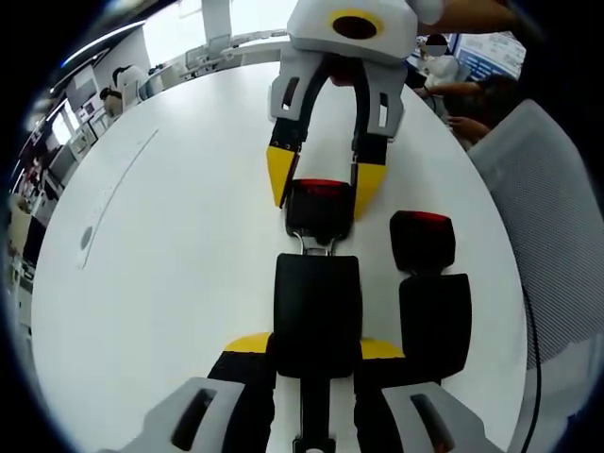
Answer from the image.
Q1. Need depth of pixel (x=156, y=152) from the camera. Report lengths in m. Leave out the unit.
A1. 0.227

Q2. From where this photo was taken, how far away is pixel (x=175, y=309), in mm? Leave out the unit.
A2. 131

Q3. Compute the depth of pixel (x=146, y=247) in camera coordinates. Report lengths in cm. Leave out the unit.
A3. 15.5

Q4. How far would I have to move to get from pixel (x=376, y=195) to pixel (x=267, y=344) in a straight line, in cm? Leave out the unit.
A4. 15.8

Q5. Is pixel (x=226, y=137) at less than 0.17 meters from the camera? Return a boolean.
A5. false

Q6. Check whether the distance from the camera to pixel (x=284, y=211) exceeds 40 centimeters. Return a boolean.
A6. false

